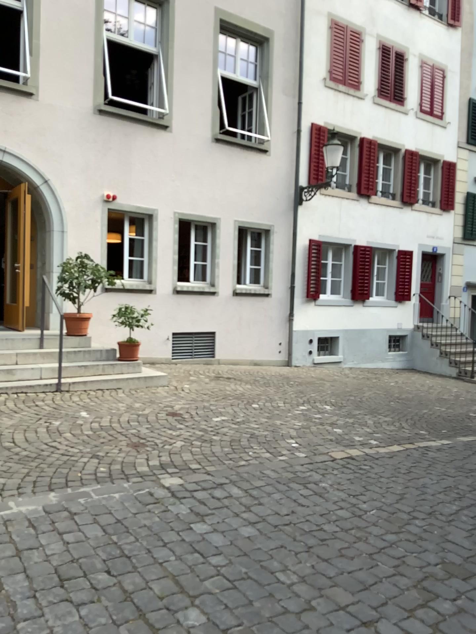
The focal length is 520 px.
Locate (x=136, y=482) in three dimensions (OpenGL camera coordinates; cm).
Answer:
(-77, -126, -392)

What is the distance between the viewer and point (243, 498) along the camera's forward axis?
3795mm

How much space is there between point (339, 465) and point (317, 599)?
7.48 ft

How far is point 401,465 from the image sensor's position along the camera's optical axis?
4.83 metres

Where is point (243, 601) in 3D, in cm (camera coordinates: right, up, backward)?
(2, -134, -244)

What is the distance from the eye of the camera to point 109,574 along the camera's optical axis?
2586mm

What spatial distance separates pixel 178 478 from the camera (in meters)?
4.10

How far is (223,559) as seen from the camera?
111 inches

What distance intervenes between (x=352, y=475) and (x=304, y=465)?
427 millimetres

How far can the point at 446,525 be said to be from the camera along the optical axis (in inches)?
137

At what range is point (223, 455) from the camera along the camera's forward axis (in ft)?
15.6

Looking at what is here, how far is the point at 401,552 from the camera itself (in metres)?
3.06

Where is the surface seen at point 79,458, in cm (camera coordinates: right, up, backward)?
(-133, -119, -435)

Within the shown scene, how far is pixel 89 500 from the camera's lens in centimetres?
353
